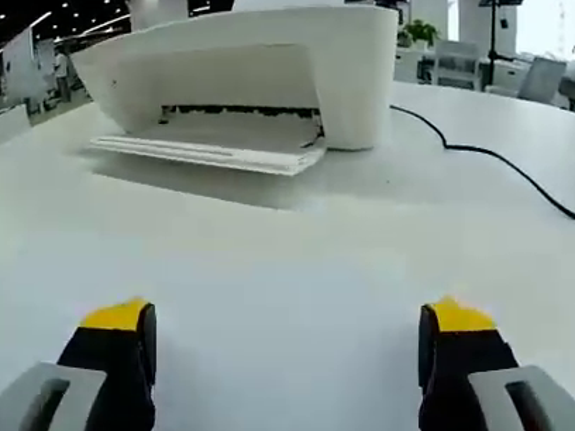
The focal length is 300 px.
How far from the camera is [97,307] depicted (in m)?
0.142

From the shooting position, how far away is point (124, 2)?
13.594ft

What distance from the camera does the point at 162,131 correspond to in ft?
1.189

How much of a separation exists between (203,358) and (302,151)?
219 mm

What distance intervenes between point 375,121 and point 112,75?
323 mm

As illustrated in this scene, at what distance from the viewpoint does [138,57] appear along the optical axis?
26.0cm

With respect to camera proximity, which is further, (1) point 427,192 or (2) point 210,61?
(2) point 210,61

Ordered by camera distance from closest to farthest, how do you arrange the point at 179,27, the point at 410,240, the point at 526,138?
the point at 410,240 → the point at 179,27 → the point at 526,138

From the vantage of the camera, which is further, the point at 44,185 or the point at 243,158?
the point at 44,185

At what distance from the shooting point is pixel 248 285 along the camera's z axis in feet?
0.531

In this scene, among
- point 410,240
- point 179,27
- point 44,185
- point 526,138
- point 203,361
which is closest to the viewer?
point 203,361

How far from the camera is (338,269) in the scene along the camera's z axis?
0.169m

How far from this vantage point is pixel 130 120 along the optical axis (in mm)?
373

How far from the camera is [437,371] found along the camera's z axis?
6.6 centimetres

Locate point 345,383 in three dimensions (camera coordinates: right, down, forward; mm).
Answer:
(24, 72, 109)

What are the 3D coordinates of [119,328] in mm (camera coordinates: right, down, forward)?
(-56, 40, 83)

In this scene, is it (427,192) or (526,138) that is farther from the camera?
(526,138)

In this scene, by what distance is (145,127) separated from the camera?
384 millimetres

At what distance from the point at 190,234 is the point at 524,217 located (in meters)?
0.262

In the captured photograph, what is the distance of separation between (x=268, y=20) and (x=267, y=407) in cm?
24.9

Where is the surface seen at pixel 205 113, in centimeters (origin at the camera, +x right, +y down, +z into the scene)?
(-11.5, -13.9, 38.1)

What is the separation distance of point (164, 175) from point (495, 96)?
812mm

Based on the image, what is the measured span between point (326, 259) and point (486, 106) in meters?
0.590
